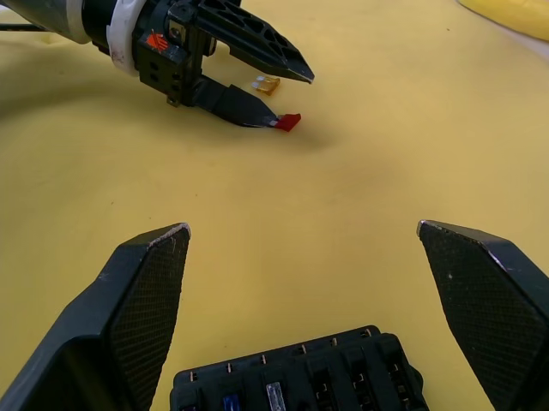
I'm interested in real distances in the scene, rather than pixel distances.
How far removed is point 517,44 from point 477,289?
405mm

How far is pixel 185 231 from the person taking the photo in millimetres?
103

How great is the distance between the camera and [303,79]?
20.5cm

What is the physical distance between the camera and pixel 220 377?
0.127 meters

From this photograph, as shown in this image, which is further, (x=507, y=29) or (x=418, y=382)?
(x=507, y=29)

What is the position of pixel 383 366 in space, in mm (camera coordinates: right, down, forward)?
(43, 65, 130)

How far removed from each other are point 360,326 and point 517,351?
0.099m

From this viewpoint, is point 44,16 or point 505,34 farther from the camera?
point 505,34

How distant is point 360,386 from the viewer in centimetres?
12.7

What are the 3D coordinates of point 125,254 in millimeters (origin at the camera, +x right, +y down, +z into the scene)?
(-32, 11, 73)

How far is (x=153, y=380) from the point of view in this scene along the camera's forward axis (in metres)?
0.074

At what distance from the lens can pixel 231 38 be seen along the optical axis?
188 mm

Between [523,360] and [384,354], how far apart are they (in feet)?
0.254

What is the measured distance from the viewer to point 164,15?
0.193 metres

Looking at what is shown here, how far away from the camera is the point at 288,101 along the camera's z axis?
261 mm

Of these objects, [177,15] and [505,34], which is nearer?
[177,15]

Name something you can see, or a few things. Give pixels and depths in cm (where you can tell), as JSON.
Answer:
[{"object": "red fuse", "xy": [290, 121], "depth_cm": 24.5}, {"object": "amber fuse", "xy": [268, 83], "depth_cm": 26.4}, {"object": "blue fuse", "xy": [229, 403]}, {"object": "fuse box", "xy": [296, 380], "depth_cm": 12.6}]

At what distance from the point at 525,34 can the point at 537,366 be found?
44.7 cm
